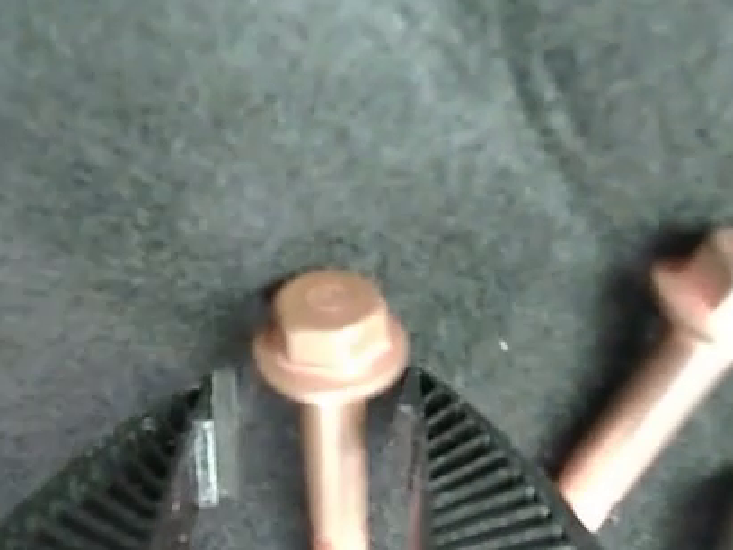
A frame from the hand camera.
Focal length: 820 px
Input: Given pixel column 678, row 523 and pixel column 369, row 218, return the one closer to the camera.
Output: Pixel column 369, row 218.
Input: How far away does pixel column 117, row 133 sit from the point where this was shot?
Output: ~0.105 metres.
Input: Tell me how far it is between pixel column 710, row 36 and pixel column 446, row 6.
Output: ~0.031 metres.
